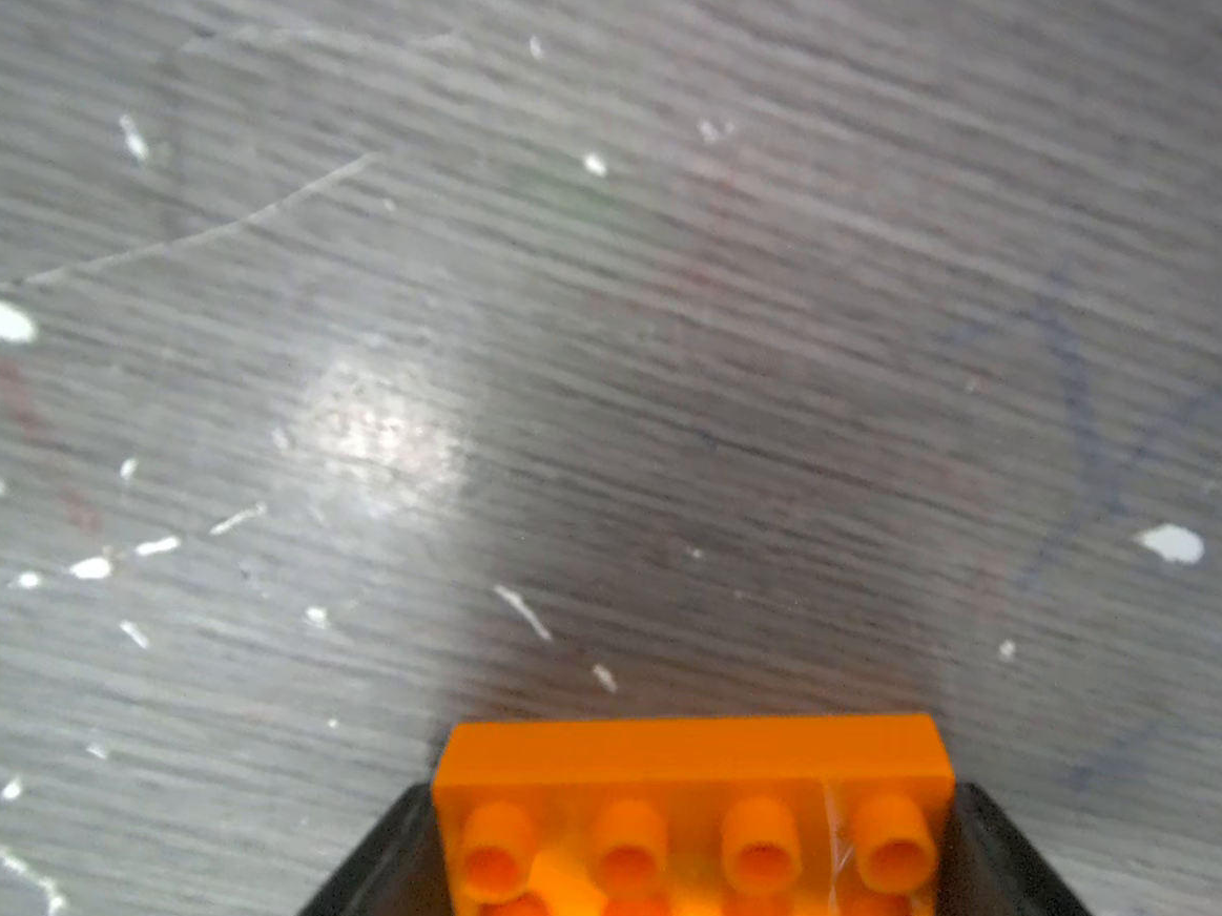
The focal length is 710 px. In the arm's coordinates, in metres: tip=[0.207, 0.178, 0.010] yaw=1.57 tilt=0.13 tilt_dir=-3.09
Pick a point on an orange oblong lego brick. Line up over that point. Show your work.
Orange oblong lego brick: at (719, 841)
Going straight down, the gripper lands at: (722, 816)
Offset right in the picture ≈ 0.000 m
Offset up in the picture ≈ 0.005 m, after correcting for the viewing angle (in raw pixels, the point is below the landing spot)
Picture right, in the arm's axes = (cos(yaw), sin(yaw)) = (cos(1.57), sin(1.57)) = (0.001, 1.000)
Picture up, in the arm's axes = (-sin(yaw), cos(yaw)) = (-1.000, 0.001)
Move = offset right × picture right + offset up × picture up = 0.000 × (0.001, 1.000) + 0.005 × (-1.000, 0.001) = (-0.005, 0.000) m
Goal = tip + move = (0.207, 0.178) + (-0.005, 0.000) = (0.202, 0.178) m
Length of the move = √((-0.005)² + 0.000²) = 0.005 m
Lined up before moving (within 0.02 m)? 0.005 < 0.02, so yes
